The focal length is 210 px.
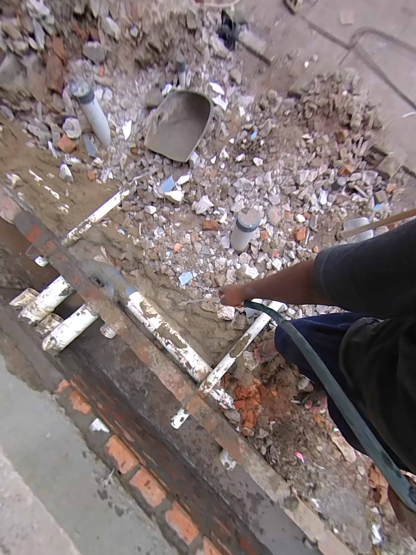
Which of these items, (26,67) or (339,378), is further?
(26,67)

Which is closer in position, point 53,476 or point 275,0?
point 53,476

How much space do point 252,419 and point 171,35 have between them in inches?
93.34

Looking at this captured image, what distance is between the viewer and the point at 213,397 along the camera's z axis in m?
1.200

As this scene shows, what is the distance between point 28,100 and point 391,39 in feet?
8.476

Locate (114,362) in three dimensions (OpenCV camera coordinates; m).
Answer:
(-0.700, 0.650, 1.587)

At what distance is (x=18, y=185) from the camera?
1.626 meters

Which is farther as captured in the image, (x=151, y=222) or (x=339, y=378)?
(x=151, y=222)

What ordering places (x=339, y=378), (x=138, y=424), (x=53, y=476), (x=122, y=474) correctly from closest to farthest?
(x=339, y=378)
(x=53, y=476)
(x=122, y=474)
(x=138, y=424)

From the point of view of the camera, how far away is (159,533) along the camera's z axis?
0.903 m

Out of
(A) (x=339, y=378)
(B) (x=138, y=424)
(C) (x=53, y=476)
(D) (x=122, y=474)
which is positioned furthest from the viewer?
(B) (x=138, y=424)

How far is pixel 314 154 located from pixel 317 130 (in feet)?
0.606

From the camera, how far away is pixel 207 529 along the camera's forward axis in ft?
3.362

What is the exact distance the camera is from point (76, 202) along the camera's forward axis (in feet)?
5.157

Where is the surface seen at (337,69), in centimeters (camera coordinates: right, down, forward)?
(85.7, -135.1, 139.4)

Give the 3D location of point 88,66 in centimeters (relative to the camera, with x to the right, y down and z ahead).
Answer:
(-78.0, -138.1, 147.8)

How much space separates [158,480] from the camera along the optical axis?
3.459 feet

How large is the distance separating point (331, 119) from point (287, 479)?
207.9cm

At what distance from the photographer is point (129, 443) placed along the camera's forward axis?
1.125 metres

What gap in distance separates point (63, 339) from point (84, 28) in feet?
6.325

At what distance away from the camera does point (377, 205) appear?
1.258m

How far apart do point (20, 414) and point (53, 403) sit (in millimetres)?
187

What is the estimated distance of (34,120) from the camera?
1713 mm
